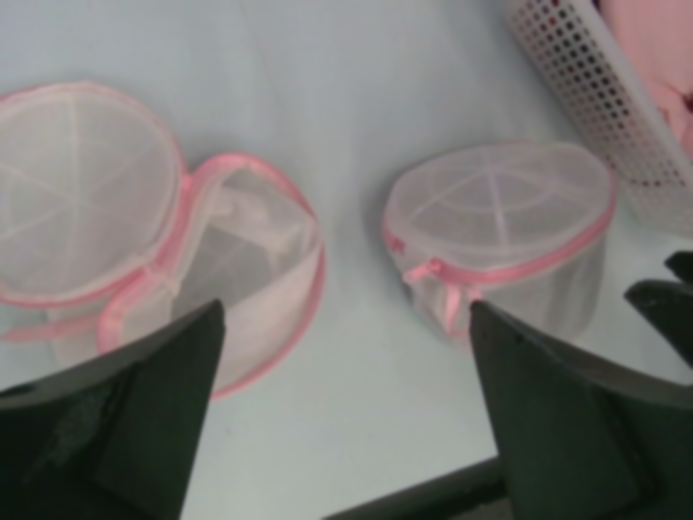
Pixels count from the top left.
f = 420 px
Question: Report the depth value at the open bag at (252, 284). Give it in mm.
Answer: About 322 mm

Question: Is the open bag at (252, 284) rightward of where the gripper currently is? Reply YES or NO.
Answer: NO

